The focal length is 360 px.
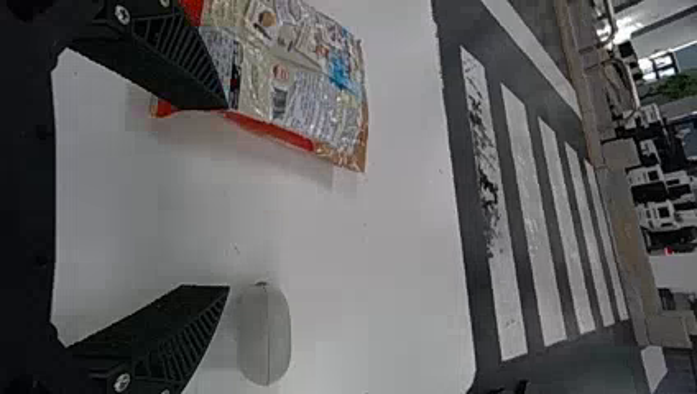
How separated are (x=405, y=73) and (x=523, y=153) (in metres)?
3.051

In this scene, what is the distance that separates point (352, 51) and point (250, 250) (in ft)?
0.802

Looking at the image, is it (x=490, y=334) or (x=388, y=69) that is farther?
(x=490, y=334)

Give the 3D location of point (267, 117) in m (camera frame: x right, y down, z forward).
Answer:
(-0.075, -0.067, 0.306)

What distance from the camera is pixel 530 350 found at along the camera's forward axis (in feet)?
7.947

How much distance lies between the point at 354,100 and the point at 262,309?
0.227 metres

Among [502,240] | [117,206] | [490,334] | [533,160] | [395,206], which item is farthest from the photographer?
[533,160]

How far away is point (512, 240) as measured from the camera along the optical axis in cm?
261.2

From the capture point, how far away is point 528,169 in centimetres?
323.4

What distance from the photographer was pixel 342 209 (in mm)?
399

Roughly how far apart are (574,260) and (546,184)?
851 mm

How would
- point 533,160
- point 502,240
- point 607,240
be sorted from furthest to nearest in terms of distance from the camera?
point 607,240 → point 533,160 → point 502,240

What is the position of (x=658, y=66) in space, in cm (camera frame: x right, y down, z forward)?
(953.8, -405.5, 1110.6)

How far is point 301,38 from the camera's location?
0.339 m

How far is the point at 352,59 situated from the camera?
394 millimetres

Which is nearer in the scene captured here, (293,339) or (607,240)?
(293,339)

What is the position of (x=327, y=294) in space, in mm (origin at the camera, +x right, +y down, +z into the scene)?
(-26, 100, 358)

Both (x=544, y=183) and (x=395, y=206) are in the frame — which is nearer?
(x=395, y=206)

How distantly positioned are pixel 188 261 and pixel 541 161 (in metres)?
3.912

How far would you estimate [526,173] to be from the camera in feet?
10.453

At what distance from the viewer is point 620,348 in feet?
13.706

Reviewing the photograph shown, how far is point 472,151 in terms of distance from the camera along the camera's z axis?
2.471 metres

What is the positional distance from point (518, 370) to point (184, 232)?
252.9 cm
